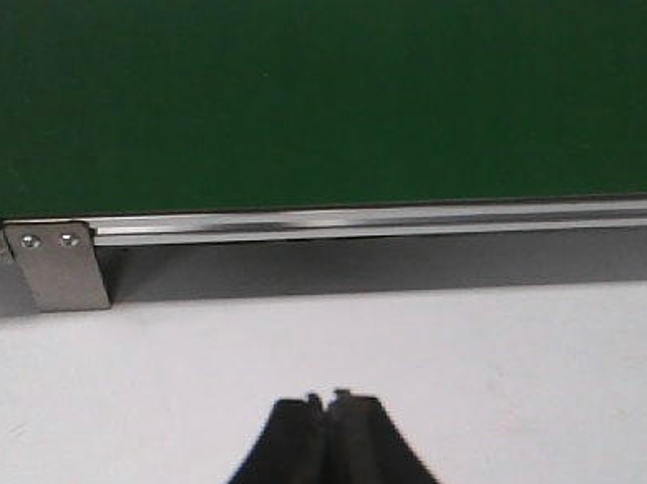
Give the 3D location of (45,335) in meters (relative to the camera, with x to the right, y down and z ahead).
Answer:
(-0.131, 0.044, 0.383)

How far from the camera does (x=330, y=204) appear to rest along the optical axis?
0.35m

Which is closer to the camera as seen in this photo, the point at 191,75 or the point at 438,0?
the point at 191,75

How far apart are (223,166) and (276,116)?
3.9cm

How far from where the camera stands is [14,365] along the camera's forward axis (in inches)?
14.70

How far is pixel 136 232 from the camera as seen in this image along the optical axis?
349 mm

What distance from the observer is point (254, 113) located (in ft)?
1.25

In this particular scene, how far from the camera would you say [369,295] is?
1.335ft

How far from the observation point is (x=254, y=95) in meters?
0.39

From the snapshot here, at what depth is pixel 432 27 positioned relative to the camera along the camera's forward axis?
1.383ft

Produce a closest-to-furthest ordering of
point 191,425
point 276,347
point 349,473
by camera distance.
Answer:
point 349,473, point 191,425, point 276,347

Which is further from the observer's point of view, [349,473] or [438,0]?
[438,0]

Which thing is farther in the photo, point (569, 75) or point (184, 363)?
point (569, 75)

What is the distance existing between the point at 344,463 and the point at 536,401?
0.30 m

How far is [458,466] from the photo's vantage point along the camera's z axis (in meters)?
0.36

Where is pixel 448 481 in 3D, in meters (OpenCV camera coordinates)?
(0.055, 0.105, 0.354)

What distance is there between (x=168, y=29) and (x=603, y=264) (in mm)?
253

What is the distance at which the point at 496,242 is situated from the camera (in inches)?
16.95

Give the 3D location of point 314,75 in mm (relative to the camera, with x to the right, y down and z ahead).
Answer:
(-4, -81, 397)

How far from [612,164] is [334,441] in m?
0.30

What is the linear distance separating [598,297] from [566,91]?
10.4cm

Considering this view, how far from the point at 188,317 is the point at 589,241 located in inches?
8.46

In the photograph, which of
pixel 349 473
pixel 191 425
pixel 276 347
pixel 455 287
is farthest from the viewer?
pixel 455 287
